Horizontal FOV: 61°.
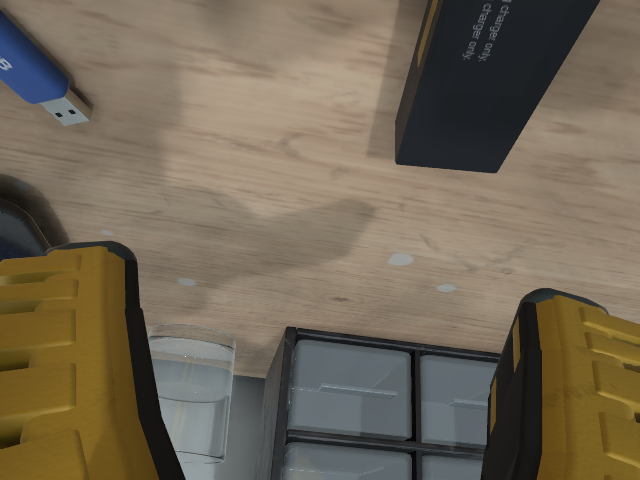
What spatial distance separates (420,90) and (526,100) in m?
0.031

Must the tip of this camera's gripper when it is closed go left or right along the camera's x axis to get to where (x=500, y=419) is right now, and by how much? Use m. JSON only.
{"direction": "right", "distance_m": 0.033}

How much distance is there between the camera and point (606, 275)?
0.968 ft

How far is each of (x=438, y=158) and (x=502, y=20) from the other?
0.057m

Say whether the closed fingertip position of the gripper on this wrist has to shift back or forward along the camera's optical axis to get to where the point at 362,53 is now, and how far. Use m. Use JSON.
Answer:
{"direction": "forward", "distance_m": 0.054}

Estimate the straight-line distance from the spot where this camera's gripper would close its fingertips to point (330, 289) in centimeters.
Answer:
22.3

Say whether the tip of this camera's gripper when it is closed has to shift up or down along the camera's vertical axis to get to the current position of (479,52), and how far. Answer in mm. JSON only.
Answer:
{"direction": "up", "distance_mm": 71}

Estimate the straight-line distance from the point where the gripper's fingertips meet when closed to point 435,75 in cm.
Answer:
8.2

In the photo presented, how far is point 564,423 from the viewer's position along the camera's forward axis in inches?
3.19

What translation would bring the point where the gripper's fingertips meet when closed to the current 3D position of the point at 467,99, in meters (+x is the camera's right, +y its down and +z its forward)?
(0.041, -0.063, 0.041)

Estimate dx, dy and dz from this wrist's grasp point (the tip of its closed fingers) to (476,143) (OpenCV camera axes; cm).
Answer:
(4.9, -5.3, 5.8)

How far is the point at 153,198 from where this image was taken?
25.7cm

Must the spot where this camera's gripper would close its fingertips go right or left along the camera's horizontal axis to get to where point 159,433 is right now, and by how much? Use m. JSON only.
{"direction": "left", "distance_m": 0.023}

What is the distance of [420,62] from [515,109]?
3.2 cm

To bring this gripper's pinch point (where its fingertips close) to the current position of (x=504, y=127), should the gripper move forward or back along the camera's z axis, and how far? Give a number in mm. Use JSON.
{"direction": "forward", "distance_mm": 50}

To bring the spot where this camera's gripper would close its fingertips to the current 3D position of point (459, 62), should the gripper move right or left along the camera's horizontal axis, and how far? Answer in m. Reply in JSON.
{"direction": "right", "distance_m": 0.036}

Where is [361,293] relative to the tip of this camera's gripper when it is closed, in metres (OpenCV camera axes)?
(0.025, 0.011, 0.225)

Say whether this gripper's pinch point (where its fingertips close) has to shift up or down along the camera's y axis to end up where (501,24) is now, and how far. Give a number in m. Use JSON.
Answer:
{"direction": "up", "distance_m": 0.076}

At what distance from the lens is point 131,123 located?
0.209 meters

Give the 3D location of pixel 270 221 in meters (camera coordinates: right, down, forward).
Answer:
(-0.025, -0.009, 0.269)
